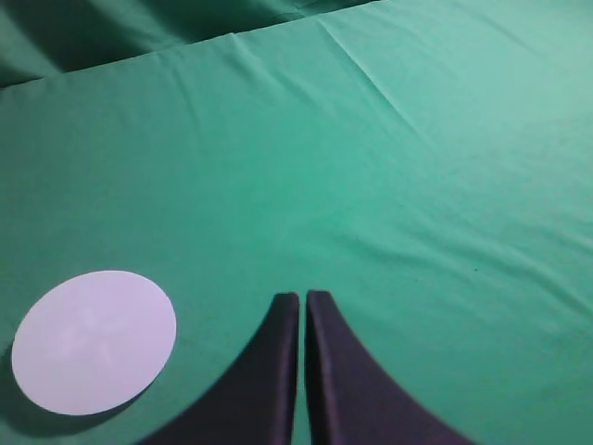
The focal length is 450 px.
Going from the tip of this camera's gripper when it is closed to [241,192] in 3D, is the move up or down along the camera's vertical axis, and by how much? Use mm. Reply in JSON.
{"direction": "up", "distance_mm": 46}

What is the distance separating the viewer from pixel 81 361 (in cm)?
34.6

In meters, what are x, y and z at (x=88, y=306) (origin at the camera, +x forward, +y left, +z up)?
(0.375, 0.170, -0.081)

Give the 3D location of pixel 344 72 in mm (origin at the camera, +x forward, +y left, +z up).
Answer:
(590, -61, 173)

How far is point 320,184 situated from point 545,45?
0.390 meters

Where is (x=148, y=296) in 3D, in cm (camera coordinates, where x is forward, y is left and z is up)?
(38.3, 12.4, -7.5)

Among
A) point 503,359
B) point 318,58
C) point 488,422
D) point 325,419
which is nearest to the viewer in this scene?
point 325,419

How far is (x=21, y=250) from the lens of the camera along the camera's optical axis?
424mm

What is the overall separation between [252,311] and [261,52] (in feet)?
1.282

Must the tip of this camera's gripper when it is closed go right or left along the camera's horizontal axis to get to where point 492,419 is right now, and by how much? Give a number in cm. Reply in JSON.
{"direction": "right", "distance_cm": 13.2}

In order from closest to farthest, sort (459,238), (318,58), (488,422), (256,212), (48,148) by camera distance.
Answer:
1. (488,422)
2. (459,238)
3. (256,212)
4. (48,148)
5. (318,58)

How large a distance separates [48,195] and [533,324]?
46.2cm

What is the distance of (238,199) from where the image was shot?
0.455 m

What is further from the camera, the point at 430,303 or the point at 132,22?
the point at 132,22

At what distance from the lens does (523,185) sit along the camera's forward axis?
0.450 meters

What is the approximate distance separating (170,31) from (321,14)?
0.731 feet

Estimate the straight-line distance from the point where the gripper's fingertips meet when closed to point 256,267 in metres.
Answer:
0.285

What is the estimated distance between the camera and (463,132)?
50.6 cm

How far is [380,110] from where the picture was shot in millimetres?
537

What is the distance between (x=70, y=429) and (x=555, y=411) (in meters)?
0.337

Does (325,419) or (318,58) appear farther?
(318,58)

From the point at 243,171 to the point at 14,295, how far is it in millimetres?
233

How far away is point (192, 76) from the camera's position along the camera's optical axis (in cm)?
59.6

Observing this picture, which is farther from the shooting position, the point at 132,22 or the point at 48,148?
the point at 132,22

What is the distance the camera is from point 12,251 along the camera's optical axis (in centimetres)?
42.4

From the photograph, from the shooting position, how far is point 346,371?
8.0 centimetres

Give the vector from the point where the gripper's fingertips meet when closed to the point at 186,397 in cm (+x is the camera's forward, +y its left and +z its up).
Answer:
(21.2, 8.2, -10.6)
